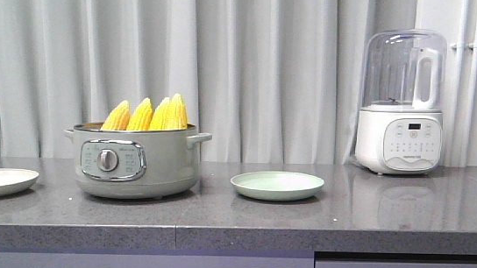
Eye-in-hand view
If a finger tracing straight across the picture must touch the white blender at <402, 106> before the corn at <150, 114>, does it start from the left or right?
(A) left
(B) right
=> B
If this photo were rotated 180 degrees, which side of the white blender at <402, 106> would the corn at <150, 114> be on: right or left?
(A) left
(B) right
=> B
